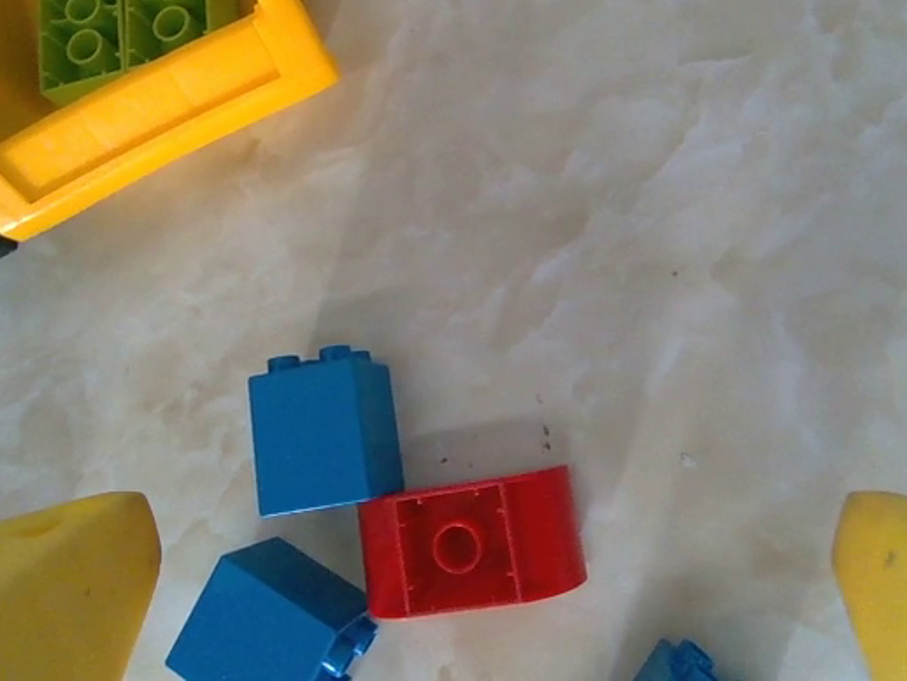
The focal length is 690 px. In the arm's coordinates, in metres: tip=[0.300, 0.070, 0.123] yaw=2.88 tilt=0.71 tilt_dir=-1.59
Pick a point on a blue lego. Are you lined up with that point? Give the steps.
Blue lego: at (323, 413)
Going straight down, the gripper lands at: (570, 477)
Error right in the image ≈ -0.065 m
Error up in the image ≈ 0.018 m
Image right, in the arm's axes = (cos(yaw), sin(yaw)) = (cos(2.88), sin(2.88)) = (-0.966, 0.259)
Image up, in the arm's axes = (-sin(yaw), cos(yaw)) = (-0.259, -0.966)
Move = error right × image right + error up × image up = -0.065 × (-0.966, 0.259) + 0.018 × (-0.259, -0.966) = (0.058, -0.034) m
Target = tip + move = (0.300, 0.070) + (0.058, -0.034) = (0.358, 0.036) m
Distance to move = √(0.058² + (-0.034)²) = 0.067 m
Lined up (within 0.02 m)? 0.067 ≥ 0.02, so no
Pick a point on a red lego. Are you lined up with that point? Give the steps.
Red lego: at (490, 541)
Going straight down, the gripper lands at: (570, 477)
Error right in the image ≈ -0.021 m
Error up in the image ≈ -0.016 m
Image right, in the arm's axes = (cos(yaw), sin(yaw)) = (cos(2.88), sin(2.88)) = (-0.966, 0.259)
Image up, in the arm's axes = (-sin(yaw), cos(yaw)) = (-0.259, -0.966)
Move = error right × image right + error up × image up = -0.021 × (-0.966, 0.259) + (-0.016) × (-0.259, -0.966) = (0.024, 0.010) m
Target = tip + move = (0.300, 0.070) + (0.024, 0.010) = (0.324, 0.080) m
Distance to move = √(0.024² + 0.010²) = 0.026 m
Lined up (within 0.02 m)? 0.026 ≥ 0.02, so no
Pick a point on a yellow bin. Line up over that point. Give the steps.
Yellow bin: at (27, 162)
Going straight down, the gripper lands at: (570, 477)
Error right in the image ≈ -0.160 m
Error up in the image ≈ 0.094 m
Image right, in the arm's axes = (cos(yaw), sin(yaw)) = (cos(2.88), sin(2.88)) = (-0.966, 0.259)
Image up, in the arm's axes = (-sin(yaw), cos(yaw)) = (-0.259, -0.966)
Move = error right × image right + error up × image up = -0.160 × (-0.966, 0.259) + 0.094 × (-0.259, -0.966) = (0.130, -0.132) m
Target = tip + move = (0.300, 0.070) + (0.130, -0.132) = (0.430, -0.062) m
Distance to move = √(0.130² + (-0.132)²) = 0.185 m
Already lined up (within 0.02 m)? 0.185 ≥ 0.02, so no
